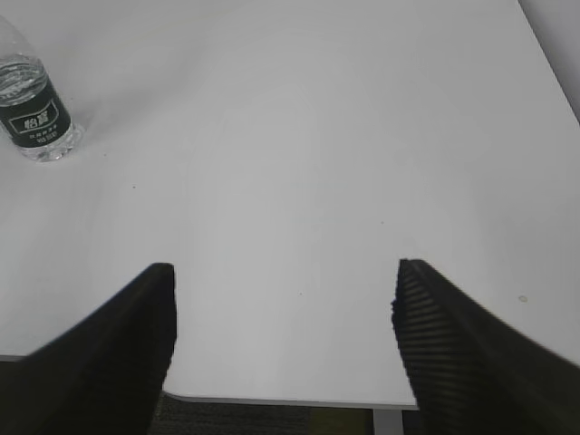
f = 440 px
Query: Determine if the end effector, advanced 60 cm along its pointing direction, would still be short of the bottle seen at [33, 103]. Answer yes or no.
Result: no
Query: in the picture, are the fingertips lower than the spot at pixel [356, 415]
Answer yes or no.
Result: No.
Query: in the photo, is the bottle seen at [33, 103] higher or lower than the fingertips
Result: The bottle seen at [33, 103] is higher in the photo.
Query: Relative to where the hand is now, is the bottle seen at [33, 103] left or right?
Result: Left, no doubt.
